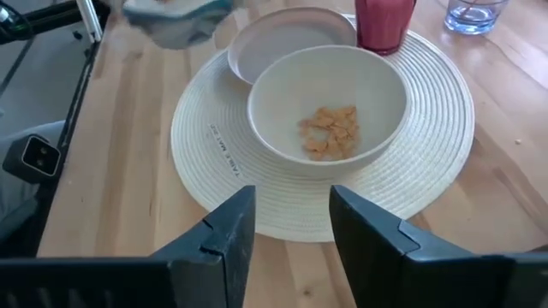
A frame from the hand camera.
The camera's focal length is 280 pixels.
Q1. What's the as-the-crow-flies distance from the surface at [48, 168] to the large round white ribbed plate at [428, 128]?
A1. Around 460 mm.

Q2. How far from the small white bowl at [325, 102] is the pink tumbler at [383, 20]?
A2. The distance is about 121 mm.

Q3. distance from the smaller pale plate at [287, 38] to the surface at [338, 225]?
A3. I get 398 mm.

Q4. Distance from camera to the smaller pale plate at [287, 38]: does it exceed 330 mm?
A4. yes

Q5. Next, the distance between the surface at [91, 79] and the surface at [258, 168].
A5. Around 375 mm.

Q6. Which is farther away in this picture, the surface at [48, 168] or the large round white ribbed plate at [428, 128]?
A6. The surface at [48, 168] is further.

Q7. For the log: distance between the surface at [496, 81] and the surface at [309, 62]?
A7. Approximately 221 mm.

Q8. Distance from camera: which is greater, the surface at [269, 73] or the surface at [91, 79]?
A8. The surface at [91, 79] is more distant.

